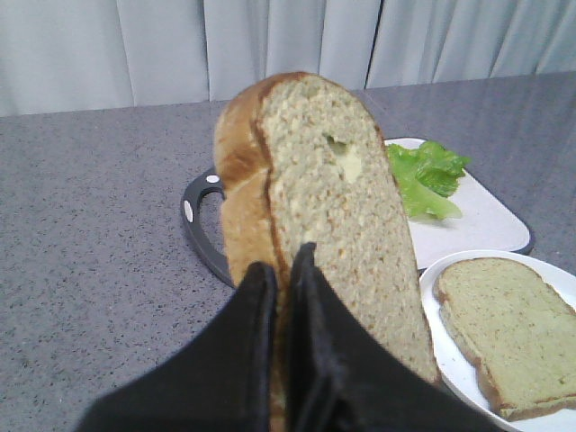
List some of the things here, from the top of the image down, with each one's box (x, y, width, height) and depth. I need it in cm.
1. white cutting board: [385, 138, 147, 131], 48.8 cm
2. green lettuce: [387, 140, 83, 80], 53.0 cm
3. white plate: [420, 250, 156, 182], 33.6 cm

